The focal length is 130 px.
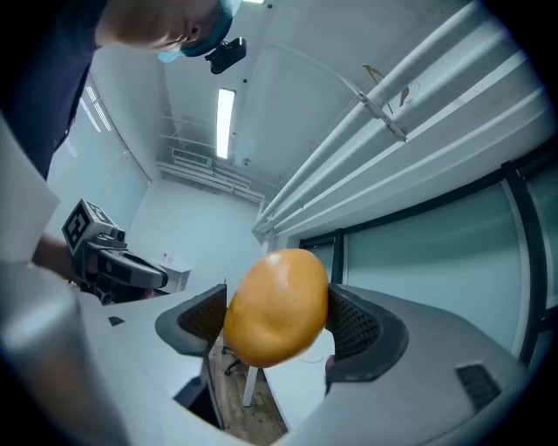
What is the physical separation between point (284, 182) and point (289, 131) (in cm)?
127.1

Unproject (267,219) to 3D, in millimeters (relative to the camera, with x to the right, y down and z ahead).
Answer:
(-237, -28, 2813)

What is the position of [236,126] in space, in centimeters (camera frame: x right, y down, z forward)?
(-75.4, -172.0, 203.8)

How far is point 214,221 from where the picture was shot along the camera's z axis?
3.057 metres

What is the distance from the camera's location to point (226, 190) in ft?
9.846

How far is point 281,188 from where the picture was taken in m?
3.262

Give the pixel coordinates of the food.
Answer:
(276, 307)

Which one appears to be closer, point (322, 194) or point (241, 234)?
point (322, 194)

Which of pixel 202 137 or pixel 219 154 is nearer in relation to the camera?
pixel 219 154

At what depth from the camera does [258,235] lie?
11.359 ft

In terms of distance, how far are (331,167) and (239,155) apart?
2.379 meters

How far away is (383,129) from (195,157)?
3.256 metres

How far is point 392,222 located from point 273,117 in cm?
220.7

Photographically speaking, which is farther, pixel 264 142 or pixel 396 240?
pixel 264 142

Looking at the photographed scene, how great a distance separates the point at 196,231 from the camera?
2815mm

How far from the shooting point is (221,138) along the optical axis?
176.2cm

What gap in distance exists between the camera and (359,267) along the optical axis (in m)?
1.233

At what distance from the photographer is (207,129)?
2.170m
